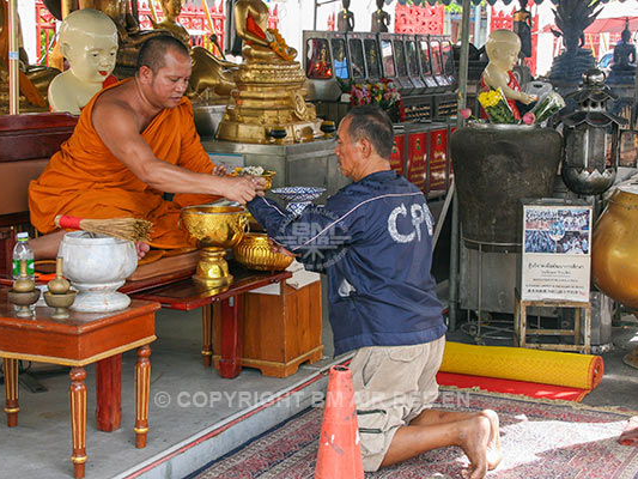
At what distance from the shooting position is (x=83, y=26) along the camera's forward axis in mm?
4500

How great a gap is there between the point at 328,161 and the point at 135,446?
3541mm

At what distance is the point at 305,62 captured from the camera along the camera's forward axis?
33.1 feet

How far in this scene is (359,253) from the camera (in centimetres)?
321

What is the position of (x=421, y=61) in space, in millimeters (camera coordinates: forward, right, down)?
(12753, 1413, -2440)

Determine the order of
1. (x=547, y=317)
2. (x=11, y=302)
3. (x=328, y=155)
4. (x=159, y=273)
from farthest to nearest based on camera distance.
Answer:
(x=328, y=155) > (x=547, y=317) > (x=159, y=273) > (x=11, y=302)

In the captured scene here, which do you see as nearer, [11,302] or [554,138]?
[11,302]

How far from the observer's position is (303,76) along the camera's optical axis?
6.58 metres

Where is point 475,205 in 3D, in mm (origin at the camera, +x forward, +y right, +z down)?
(5163, 871, -190)

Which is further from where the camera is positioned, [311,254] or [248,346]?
[248,346]

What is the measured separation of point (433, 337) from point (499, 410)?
2.93ft

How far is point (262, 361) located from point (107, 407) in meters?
0.91

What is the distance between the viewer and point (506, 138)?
500 centimetres

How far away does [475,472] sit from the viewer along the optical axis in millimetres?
3156

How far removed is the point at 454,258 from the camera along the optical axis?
17.6 ft

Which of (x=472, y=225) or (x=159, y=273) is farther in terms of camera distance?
(x=472, y=225)

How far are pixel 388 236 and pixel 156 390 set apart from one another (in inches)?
53.4

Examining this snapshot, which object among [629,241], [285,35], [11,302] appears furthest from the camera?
[285,35]

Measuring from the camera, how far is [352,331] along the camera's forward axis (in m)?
3.24

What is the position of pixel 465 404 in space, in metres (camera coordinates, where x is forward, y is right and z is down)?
(4.06, 0.64, 0.72)

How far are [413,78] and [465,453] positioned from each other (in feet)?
30.9

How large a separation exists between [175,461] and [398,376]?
2.72 ft

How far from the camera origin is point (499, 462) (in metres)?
3.33
